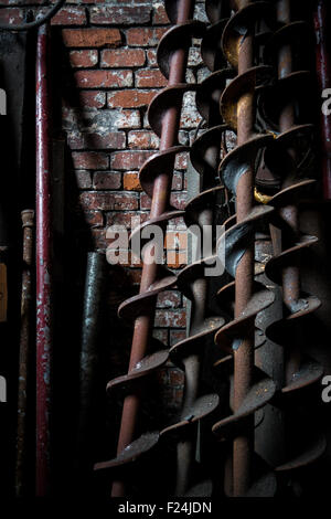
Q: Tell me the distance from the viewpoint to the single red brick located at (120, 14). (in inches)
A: The distance between the lens and the single red brick located at (120, 14) is 64.0 in.
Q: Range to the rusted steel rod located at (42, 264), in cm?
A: Along the camera's viewing axis, the rusted steel rod located at (42, 264) is 142.2 cm out.
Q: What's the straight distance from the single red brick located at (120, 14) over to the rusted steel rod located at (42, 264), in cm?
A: Straight-line distance, the single red brick located at (120, 14) to the rusted steel rod located at (42, 264): 97.7 cm.
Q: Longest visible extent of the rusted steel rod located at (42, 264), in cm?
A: The physical length of the rusted steel rod located at (42, 264) comes to roughly 151.9 cm.
